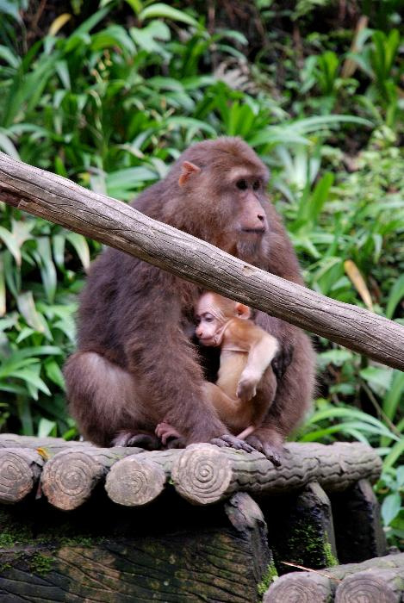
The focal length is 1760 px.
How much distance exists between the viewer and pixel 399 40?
1898 cm

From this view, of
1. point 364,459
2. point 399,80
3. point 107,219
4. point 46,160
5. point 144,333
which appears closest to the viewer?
point 107,219

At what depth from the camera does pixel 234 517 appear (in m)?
6.41

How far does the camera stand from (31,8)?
17.8 m

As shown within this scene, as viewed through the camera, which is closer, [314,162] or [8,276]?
[8,276]

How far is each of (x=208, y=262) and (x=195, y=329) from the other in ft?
8.34

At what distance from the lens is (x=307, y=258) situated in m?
14.9

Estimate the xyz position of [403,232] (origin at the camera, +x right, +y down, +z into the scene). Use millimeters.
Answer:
(1766, -608, 15430)

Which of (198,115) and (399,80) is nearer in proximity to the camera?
(198,115)

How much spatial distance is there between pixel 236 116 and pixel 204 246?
9602 millimetres

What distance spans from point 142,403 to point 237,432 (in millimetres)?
493

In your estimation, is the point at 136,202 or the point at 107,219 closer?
the point at 107,219

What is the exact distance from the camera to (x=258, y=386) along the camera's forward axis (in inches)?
304

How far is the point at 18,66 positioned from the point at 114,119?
0.98 m

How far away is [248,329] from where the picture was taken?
7.88 metres

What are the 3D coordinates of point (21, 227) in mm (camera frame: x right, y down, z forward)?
(-1367, -556, 13305)

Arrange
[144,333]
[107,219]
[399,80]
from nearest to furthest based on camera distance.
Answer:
[107,219]
[144,333]
[399,80]

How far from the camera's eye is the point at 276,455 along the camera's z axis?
7406 mm

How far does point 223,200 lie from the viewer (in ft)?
28.2

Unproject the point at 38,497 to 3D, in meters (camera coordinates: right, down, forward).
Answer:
(-0.62, 0.74, 6.65)

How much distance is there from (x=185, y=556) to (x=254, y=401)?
1.49 metres

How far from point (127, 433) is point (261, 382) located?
0.83m

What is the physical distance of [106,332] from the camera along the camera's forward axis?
341 inches
